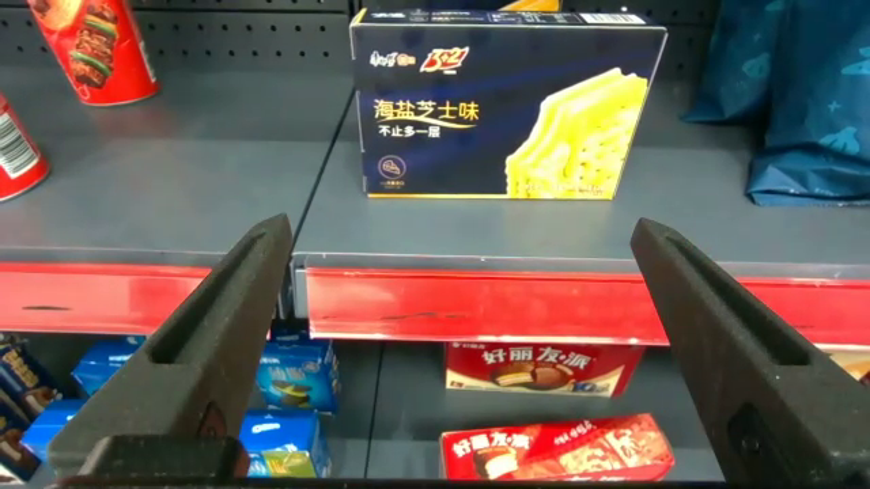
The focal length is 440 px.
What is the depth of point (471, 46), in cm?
23.4
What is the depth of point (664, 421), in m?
0.626
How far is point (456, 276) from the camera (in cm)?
24.7
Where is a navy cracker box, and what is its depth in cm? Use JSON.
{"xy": [503, 93], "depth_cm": 25.0}
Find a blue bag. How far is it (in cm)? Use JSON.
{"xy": [810, 165], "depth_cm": 28.4}
